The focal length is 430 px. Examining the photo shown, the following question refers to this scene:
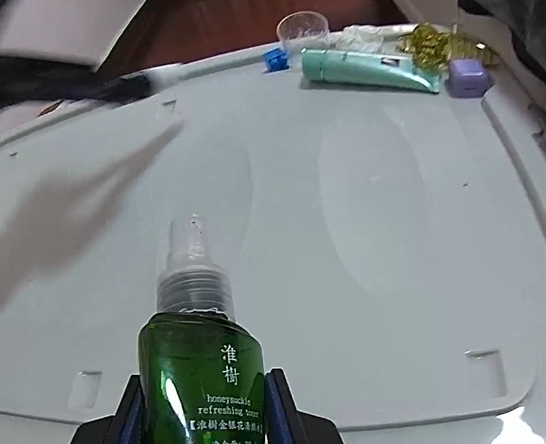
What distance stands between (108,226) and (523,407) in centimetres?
30.9

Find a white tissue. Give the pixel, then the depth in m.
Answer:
[369, 36], 0.372 m

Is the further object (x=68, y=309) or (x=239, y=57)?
(x=239, y=57)

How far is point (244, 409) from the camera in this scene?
0.099m

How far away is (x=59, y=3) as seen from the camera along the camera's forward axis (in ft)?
3.612

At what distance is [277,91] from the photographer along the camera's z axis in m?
0.381

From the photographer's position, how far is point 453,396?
0.586 feet

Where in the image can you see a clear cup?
[303,25]

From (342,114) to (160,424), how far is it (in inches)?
11.52

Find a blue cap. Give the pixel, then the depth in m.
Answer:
[275,60], 0.406 m

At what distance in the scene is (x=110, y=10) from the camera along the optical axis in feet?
4.704

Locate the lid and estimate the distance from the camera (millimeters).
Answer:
(411, 231), 248 millimeters

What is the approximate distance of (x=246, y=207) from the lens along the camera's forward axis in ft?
0.965

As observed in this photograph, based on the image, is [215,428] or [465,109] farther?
[465,109]

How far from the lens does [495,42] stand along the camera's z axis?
1.448 ft

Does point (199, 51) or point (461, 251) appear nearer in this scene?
point (461, 251)

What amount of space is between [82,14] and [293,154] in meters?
1.303

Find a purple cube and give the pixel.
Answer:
(471, 78)

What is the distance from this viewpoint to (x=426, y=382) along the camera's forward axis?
188mm

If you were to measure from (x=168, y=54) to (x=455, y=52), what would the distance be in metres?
1.352

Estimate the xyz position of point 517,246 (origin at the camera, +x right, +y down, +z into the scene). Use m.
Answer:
(0.147, 0.009, 0.223)

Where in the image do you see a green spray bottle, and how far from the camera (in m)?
(201,413), 0.093 m

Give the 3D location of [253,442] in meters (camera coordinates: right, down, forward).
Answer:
(-0.004, 0.055, 0.097)
